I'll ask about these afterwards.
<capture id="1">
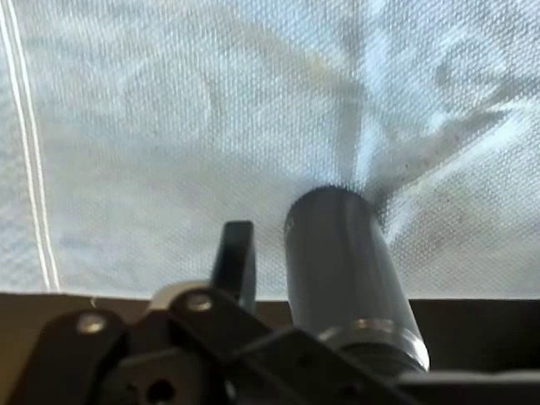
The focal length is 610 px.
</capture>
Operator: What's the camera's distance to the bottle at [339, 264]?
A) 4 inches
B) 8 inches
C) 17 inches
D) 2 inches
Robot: C) 17 inches
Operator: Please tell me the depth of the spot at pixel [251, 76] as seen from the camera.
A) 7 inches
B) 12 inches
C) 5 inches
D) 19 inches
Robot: D) 19 inches
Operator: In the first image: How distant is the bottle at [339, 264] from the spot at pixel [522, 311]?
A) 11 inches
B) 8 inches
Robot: A) 11 inches
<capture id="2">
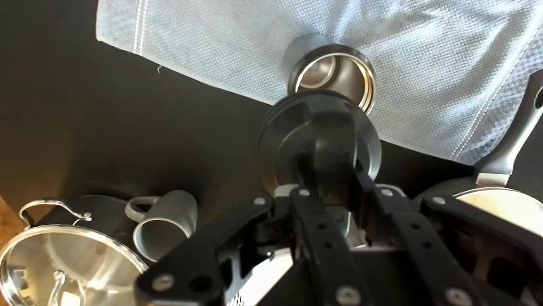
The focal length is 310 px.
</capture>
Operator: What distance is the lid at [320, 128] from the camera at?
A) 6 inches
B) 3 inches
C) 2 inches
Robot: A) 6 inches
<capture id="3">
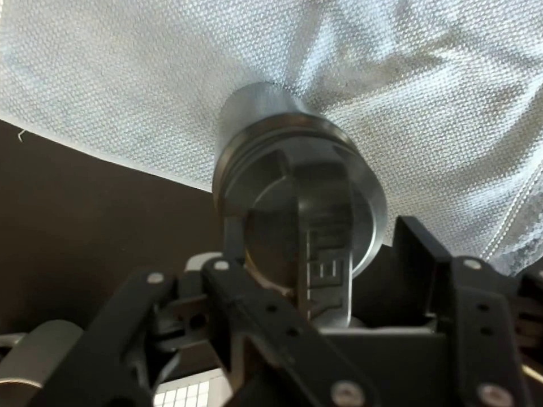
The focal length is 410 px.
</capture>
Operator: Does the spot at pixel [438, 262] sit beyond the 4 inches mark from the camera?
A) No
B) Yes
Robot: B) Yes
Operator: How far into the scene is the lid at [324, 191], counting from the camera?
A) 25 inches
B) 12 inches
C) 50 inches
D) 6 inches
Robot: D) 6 inches
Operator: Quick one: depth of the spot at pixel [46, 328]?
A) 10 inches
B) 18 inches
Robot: B) 18 inches
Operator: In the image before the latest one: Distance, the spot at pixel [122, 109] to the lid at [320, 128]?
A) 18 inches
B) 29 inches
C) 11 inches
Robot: A) 18 inches
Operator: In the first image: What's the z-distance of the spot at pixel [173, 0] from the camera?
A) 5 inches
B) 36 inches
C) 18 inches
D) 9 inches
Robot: C) 18 inches
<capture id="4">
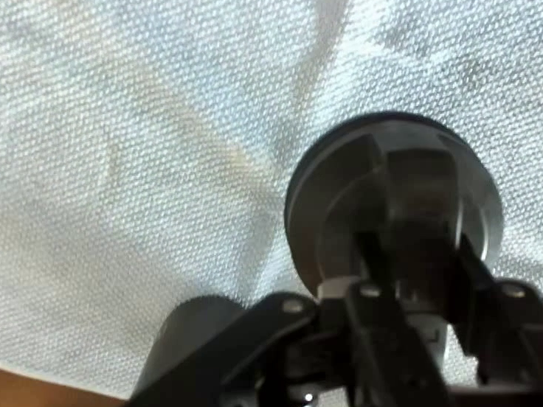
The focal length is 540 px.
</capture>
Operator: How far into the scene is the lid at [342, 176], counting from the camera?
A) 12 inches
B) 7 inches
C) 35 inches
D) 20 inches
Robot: B) 7 inches
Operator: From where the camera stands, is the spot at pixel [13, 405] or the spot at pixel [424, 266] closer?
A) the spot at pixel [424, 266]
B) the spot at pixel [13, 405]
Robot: A) the spot at pixel [424, 266]
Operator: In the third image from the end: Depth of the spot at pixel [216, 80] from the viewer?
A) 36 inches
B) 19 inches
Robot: B) 19 inches
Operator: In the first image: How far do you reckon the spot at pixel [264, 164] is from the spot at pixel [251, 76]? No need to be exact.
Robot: 3 inches
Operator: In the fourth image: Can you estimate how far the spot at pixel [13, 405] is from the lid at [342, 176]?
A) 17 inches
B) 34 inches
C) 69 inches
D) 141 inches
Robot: A) 17 inches
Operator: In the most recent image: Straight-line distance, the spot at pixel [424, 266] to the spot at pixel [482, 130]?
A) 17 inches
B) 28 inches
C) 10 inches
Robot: C) 10 inches
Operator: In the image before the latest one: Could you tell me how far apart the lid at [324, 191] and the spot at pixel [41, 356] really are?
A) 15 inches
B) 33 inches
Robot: A) 15 inches
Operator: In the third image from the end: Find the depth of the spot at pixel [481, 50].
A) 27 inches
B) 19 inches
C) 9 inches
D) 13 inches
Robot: B) 19 inches
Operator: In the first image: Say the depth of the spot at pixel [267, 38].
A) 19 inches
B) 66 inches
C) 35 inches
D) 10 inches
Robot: A) 19 inches
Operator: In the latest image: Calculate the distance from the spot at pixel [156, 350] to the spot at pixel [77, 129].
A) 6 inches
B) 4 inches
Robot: A) 6 inches
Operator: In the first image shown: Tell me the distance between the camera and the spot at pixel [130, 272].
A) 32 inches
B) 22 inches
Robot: B) 22 inches
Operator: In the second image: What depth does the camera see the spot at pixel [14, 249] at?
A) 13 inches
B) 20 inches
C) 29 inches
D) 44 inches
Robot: B) 20 inches
